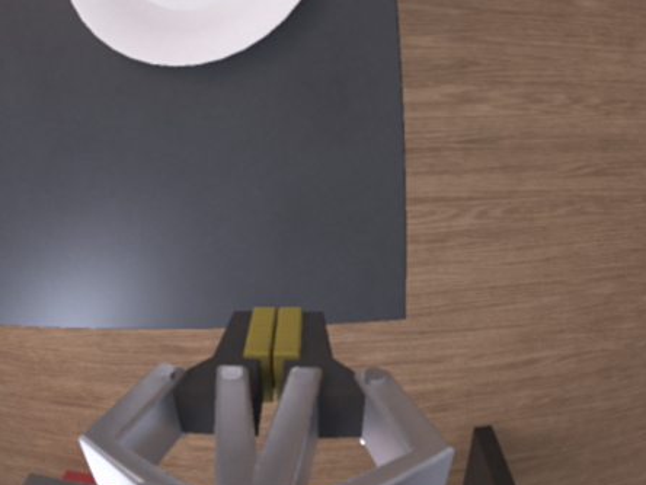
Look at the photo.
1. I need to know which of the spot at pixel x=159, y=376 and the spot at pixel x=509, y=230 is farther from the camera. Answer in a sentence.
The spot at pixel x=509, y=230 is farther.
2. The spot at pixel x=159, y=376 to the spot at pixel x=317, y=460, how far in cm? Answer in a sentence.
That's roughly 166cm.
3. between the spot at pixel x=447, y=258 and the spot at pixel x=93, y=262 which is further from camera
Answer in a sentence.
That's the spot at pixel x=447, y=258.
4. What's the z-distance of the spot at pixel x=13, y=434 from the camera in cm? Answer in a sentence.
The camera is 159cm from the spot at pixel x=13, y=434.
5. I'd like to know the distance between the spot at pixel x=447, y=258 and the spot at pixel x=13, y=434. Answer in cm. Tell me briefly.
About 183cm.
6. What's the depth to the spot at pixel x=453, y=334 in cm? Tell me briefly.
Close to 138cm.
7. Report the depth value at the spot at pixel x=317, y=460. Answer in cm. Tell me briefly.
Depth: 158cm.
